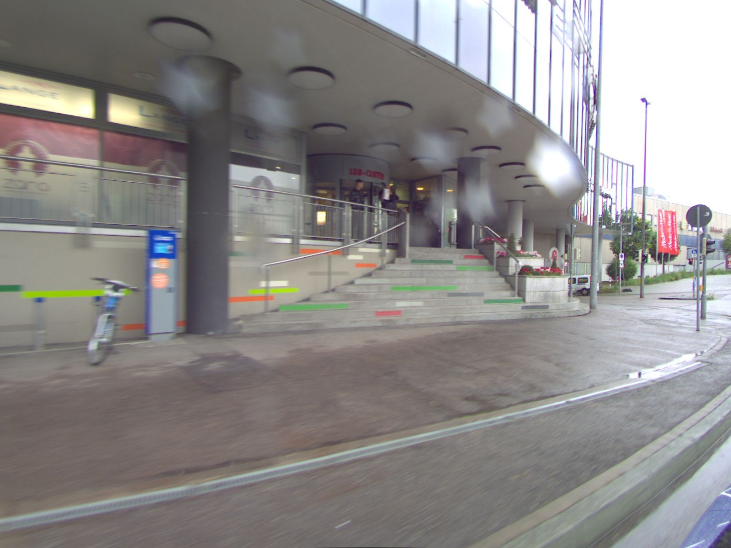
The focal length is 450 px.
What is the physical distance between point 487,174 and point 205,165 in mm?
13295

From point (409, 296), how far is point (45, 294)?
7.43 meters

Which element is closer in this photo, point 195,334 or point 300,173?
point 195,334

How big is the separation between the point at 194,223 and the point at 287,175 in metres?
6.99

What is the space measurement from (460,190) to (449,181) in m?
4.62

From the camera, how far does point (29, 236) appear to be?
721 cm

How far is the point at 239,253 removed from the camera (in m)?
9.29

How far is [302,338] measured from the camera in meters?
8.41

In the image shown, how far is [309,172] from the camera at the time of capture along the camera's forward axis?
1554cm

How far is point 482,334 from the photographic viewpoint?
9.26 m

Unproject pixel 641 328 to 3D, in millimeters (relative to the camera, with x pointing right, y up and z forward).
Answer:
(6748, -1275, 11003)

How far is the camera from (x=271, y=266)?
9852 mm

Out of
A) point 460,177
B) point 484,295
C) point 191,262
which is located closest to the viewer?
point 191,262

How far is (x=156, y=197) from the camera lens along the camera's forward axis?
1031 cm

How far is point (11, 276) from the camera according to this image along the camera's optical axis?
7083 mm

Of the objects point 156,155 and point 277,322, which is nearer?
point 277,322

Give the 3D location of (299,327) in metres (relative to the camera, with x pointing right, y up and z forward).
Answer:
(-1.35, -1.05, 9.31)

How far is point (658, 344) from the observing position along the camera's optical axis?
8644 millimetres

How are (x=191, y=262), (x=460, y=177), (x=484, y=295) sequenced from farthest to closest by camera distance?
(x=460, y=177) → (x=484, y=295) → (x=191, y=262)

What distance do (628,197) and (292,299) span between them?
47.2 m

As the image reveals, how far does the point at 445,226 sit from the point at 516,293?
21.2 ft

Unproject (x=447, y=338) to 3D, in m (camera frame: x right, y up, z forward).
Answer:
(1.59, -1.19, 8.74)

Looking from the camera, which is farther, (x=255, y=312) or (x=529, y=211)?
(x=529, y=211)
